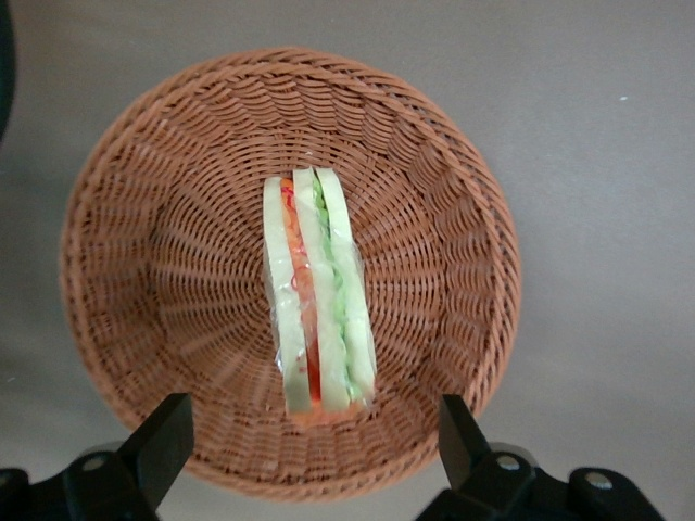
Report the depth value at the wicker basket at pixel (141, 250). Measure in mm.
307mm
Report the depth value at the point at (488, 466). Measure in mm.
103mm
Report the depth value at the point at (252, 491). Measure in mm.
291mm
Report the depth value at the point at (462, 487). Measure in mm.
93mm
